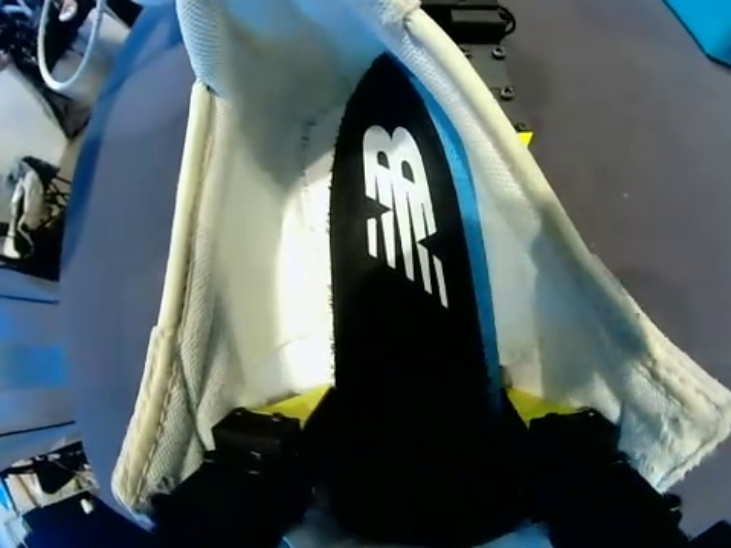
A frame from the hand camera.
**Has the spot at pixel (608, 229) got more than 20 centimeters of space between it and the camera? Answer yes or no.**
no

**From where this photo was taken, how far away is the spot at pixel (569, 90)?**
13.0 centimeters

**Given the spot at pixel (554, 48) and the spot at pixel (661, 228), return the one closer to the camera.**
the spot at pixel (661, 228)

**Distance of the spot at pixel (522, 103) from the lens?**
13.5 centimeters

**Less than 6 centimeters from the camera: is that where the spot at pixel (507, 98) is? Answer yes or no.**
no

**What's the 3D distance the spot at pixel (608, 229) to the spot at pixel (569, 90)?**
8.3 centimeters

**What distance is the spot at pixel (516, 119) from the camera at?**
9.4 centimeters

